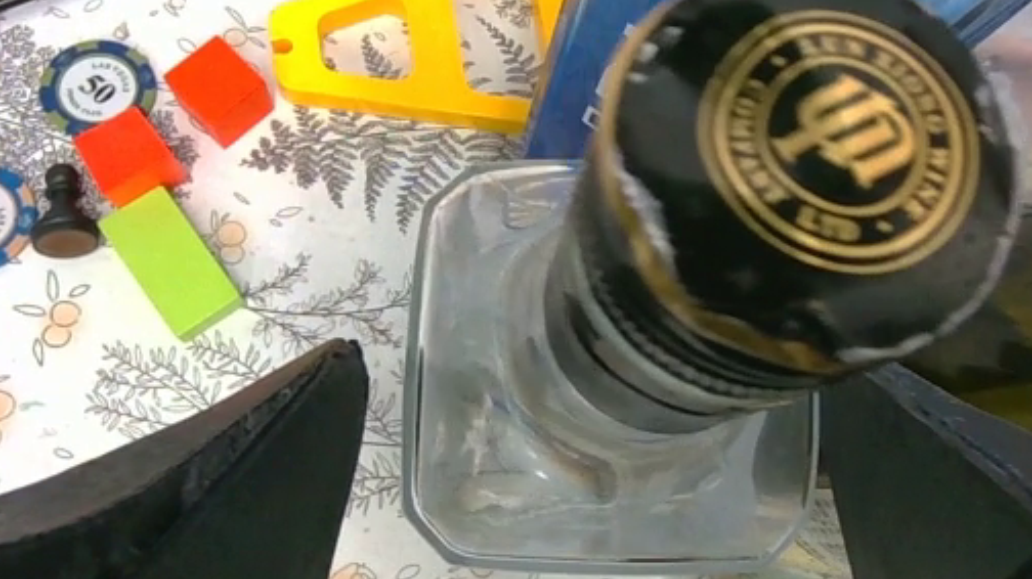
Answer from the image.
[request] If you slide a sheet of paper down over the printed photo from its top edge, which of the red block located at <218, 86> or the green block located at <183, 279> gets hidden first?
[1] the green block
[2] the red block
[reply] [2]
[request] If the picture stays fixed, which way must the frame move to put the red block located at <218, 86> in the centre, right or left?
[1] right
[2] left
[reply] [2]
[request] Suppose the bottle located at <658, 285> was accidentally set down in the green block located at <183, 279>'s spot. To return it, should it go left or right in this view?
[1] right
[2] left
[reply] [1]
[request] Which side of the red block located at <218, 86>, right or left as the camera sees it, would you poke so that it slides closer to the bottle located at <658, 285>?
[1] left
[2] right
[reply] [1]
[request] After exchanging the positions of the bottle located at <658, 285> and the green block located at <183, 279>, would the camera see the green block located at <183, 279> as the more distant of the two?
[1] no
[2] yes
[reply] [1]
